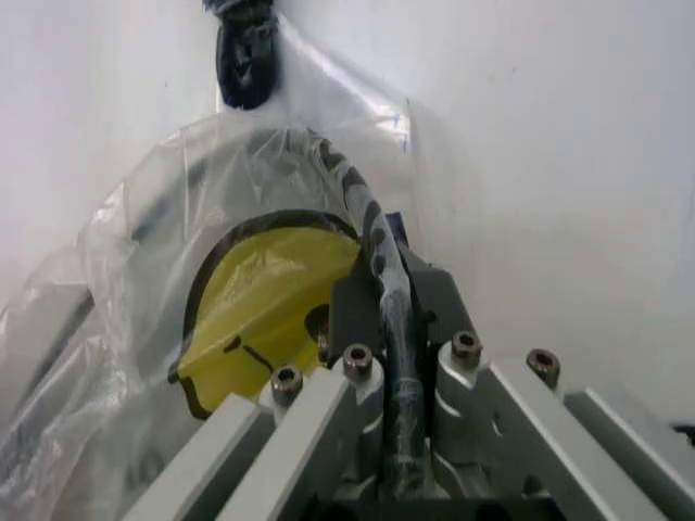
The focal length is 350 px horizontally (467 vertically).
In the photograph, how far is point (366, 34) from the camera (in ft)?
1.091

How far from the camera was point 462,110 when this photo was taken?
0.333m

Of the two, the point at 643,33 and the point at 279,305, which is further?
the point at 643,33

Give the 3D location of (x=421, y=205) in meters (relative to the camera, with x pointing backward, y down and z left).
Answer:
(-0.353, -0.043, -0.079)

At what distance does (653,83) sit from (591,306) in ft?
0.532

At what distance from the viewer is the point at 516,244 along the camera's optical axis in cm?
35.9

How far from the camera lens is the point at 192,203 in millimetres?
165

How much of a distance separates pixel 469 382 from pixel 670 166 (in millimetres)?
350

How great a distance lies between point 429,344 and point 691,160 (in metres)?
0.358

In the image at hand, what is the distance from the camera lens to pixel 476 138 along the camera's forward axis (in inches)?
13.28

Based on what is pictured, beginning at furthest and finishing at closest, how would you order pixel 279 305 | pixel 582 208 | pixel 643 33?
pixel 582 208, pixel 643 33, pixel 279 305

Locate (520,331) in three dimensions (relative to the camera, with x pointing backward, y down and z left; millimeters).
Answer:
(-386, 57, -196)

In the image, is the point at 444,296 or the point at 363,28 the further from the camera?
the point at 363,28

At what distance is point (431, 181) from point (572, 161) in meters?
0.128

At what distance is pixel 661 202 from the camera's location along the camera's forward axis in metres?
0.315

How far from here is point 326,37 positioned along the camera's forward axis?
13.45 inches

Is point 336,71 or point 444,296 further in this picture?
point 336,71

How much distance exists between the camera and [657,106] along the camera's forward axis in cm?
29.4

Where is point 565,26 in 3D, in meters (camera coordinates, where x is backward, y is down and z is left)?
(-0.293, -0.150, -0.188)

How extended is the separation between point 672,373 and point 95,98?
2.272ft

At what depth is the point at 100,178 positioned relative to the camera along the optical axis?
1.527 feet

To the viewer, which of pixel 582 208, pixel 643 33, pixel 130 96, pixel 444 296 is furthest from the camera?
pixel 130 96

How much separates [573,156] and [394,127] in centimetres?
16.7
